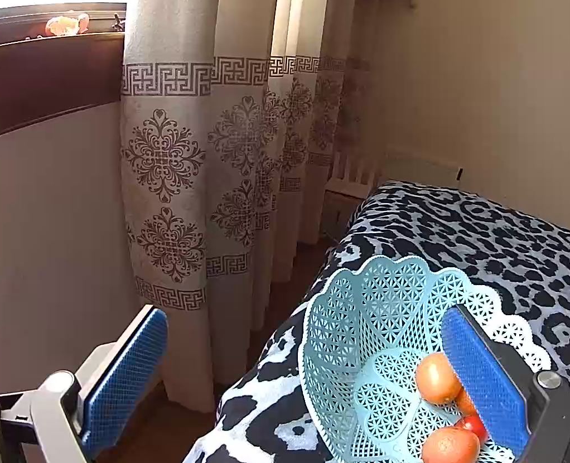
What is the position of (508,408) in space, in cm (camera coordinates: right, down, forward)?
(5.2, 4.3, 6.1)

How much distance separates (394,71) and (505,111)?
0.592 metres

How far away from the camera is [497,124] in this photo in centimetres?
137.7

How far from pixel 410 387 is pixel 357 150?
1.639 m

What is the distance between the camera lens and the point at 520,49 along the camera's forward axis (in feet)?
3.835

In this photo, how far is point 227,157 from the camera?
0.617 metres

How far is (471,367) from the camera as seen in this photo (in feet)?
0.272

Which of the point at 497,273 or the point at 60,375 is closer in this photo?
the point at 60,375

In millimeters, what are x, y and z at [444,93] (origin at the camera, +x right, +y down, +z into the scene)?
(766, -662, 1437)

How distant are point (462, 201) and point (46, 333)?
0.738m

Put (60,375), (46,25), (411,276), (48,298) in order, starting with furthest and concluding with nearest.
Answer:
(48,298) > (46,25) > (411,276) > (60,375)

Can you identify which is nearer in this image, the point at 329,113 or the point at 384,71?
the point at 329,113

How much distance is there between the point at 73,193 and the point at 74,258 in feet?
0.363

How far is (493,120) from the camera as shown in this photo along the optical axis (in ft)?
4.531

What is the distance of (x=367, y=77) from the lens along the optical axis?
5.102ft

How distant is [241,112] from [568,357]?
61.7cm

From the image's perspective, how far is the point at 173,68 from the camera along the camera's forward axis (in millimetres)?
433

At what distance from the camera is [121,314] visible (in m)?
0.635

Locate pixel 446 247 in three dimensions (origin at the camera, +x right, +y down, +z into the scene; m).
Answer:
(0.205, 0.022, 0.404)

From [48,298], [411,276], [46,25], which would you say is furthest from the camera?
[48,298]

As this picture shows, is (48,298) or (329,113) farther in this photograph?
(329,113)

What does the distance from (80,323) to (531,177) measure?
1864 mm

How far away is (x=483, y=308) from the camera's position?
267 millimetres
